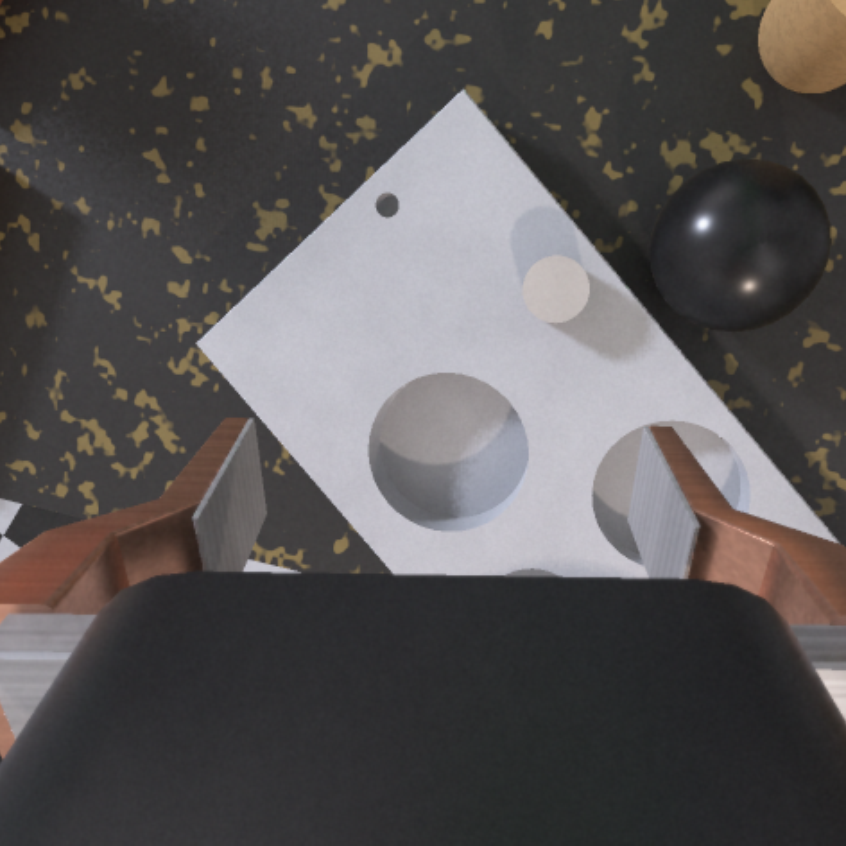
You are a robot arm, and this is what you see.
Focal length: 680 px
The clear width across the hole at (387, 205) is 0.6 cm.
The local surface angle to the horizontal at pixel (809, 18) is 89°.
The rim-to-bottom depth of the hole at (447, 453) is 1.3 cm.
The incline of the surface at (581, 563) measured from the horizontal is 0°.
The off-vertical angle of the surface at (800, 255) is 61°.
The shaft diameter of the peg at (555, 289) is 1.6 cm.
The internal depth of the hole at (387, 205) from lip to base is 0.5 cm.
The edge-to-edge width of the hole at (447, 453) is 4.3 cm.
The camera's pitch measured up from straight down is 14°.
